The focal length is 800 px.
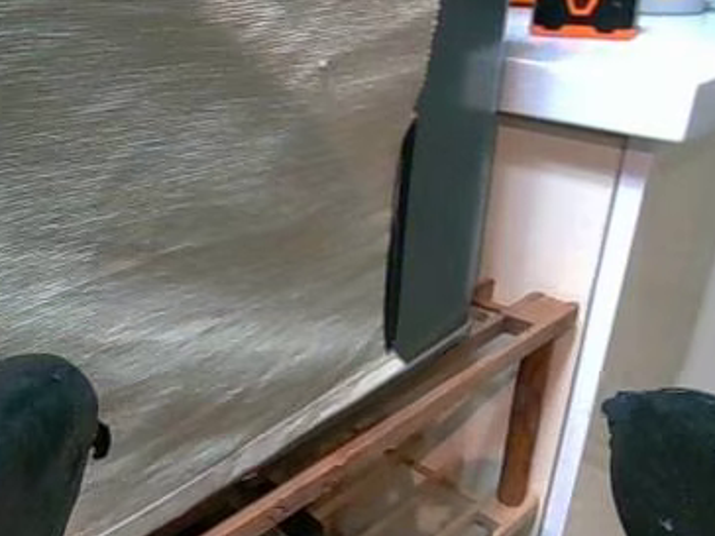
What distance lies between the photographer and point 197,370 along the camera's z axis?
0.313 m

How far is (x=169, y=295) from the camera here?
293mm

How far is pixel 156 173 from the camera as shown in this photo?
0.274 metres

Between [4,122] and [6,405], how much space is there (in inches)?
6.96

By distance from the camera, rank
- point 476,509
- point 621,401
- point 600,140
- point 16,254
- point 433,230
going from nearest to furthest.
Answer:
point 621,401, point 16,254, point 433,230, point 600,140, point 476,509

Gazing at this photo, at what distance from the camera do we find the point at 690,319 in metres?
0.726

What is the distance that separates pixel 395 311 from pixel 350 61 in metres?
0.144

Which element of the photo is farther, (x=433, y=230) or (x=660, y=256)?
(x=660, y=256)

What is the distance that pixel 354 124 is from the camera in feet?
1.130

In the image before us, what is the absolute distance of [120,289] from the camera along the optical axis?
274 mm

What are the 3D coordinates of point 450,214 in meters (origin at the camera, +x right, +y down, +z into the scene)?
(0.050, -0.028, 0.447)

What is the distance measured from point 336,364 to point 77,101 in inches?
7.56

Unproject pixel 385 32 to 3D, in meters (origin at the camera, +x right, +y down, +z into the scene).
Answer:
(0.011, -0.097, 0.338)

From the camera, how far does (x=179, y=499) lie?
1.068 ft

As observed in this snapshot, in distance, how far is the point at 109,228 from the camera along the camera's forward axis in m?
0.265

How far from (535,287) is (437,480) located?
190 millimetres

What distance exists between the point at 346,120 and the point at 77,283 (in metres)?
0.136

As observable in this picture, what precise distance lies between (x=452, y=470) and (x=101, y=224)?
0.487m

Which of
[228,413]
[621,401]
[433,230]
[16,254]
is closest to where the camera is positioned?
[621,401]

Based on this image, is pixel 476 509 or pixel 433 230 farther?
pixel 476 509

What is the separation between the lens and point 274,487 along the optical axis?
1.273ft

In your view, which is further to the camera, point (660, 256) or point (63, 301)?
point (660, 256)

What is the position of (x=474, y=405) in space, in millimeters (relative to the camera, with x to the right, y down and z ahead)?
(93, 111, 640)
